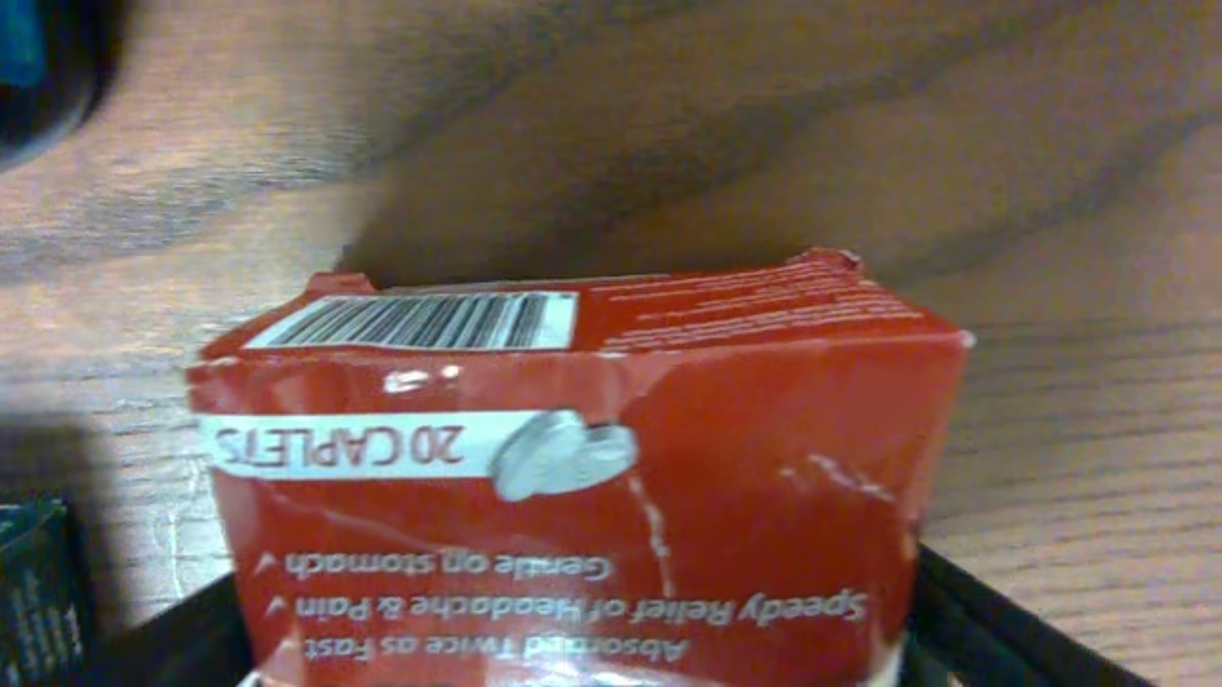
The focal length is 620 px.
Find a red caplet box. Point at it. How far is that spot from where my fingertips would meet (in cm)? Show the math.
Where the fingertips would meet: at (604, 568), depth ~ 9.5 cm
Red caplet box: at (569, 483), depth ~ 5.9 cm
Ahead = object depth - fingertip depth = 5.9 - 9.5 = -3.6 cm
Right of the fingertips ~ -0.3 cm
Down from the fingertips ~ -2.1 cm
Distance = sqrt(ahead**2 + right**2 + down**2) = sqrt((-3.6)**2 + (-0.3)**2 + (-2.1)**2) = 4.2 cm
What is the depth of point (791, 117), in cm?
7.7
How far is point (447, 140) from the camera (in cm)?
7.8
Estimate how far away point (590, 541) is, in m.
0.060
